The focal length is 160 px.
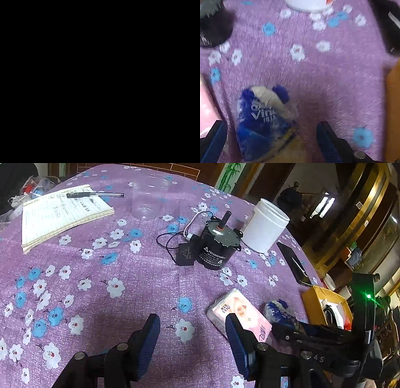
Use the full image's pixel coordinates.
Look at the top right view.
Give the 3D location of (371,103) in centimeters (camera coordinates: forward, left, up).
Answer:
(16.1, -7.9, -2.4)

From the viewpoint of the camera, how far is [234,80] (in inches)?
6.47

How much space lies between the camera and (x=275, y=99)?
0.447ft

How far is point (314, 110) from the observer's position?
0.154 metres

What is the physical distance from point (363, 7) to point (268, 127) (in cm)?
25.7

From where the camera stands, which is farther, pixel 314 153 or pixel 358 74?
pixel 358 74

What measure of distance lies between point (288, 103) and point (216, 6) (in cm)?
14.0

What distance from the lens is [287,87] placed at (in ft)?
0.541

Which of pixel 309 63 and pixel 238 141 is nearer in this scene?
pixel 238 141

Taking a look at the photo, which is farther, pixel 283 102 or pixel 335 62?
pixel 335 62

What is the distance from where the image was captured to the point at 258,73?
170 millimetres

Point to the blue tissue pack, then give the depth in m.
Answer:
[268, 123], 0.116 m

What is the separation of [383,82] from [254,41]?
16.8 centimetres

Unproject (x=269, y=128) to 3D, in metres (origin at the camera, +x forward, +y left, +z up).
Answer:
(0.113, 0.022, -0.035)

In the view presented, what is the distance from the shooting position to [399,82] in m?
0.138

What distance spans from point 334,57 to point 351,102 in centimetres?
5.9

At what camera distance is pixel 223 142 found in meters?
0.098

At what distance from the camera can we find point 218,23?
168 millimetres
